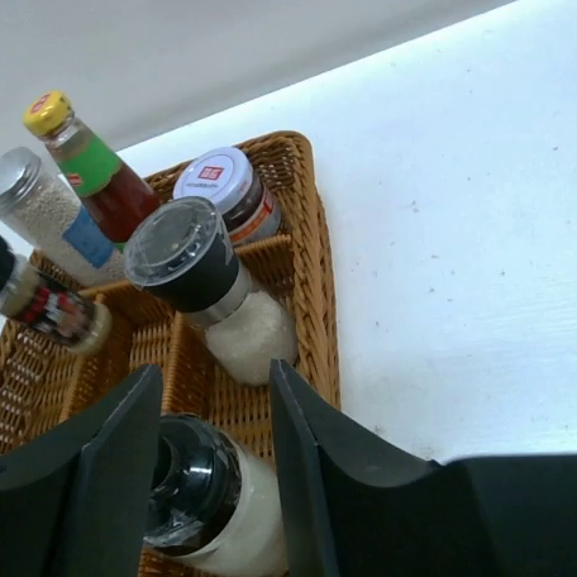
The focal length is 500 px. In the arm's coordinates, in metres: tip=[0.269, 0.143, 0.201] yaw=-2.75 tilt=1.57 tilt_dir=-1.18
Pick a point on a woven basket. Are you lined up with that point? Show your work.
Woven basket: pixel (36, 385)
Spot straight below the gripper: (375, 531)
Offset right in the picture ≈ -0.272 m
Offset up in the picture ≈ 0.154 m
Picture right, in the arm's axes = (cos(yaw), sin(yaw)) = (cos(-2.75), sin(-2.75)) = (-0.924, -0.382)
Picture up, in the arm's axes = (-sin(yaw), cos(yaw)) = (0.382, -0.924)
Move = offset right · picture right + offset up · picture up = -0.272 · (-0.924, -0.382) + 0.154 · (0.382, -0.924) = (0.310, -0.038) m
Goal = tip + move = (0.269, 0.143) + (0.310, -0.038) = (0.579, 0.105) m
Distance to move = √(0.310² + (-0.038)²) = 0.312 m
Lined up (within 0.02 m)? 0.312 ≥ 0.02, so no
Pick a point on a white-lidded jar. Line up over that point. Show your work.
White-lidded jar: pixel (222, 176)
Spot straight below the gripper: (375, 531)
Offset right in the picture ≈ -0.037 m
Offset up in the picture ≈ 0.213 m
Picture right, in the arm's axes = (cos(yaw), sin(yaw)) = (cos(-2.75), sin(-2.75)) = (-0.924, -0.382)
Picture up, in the arm's axes = (-sin(yaw), cos(yaw)) = (0.382, -0.924)
Move = offset right · picture right + offset up · picture up = -0.037 · (-0.924, -0.382) + 0.213 · (0.382, -0.924) = (0.116, -0.183) m
Goal = tip + move = (0.269, 0.143) + (0.116, -0.183) = (0.385, -0.040) m
Distance to move = √(0.116² + (-0.183)²) = 0.217 m
Lined up before moving (within 0.02 m)? 0.217 ≥ 0.02, so no
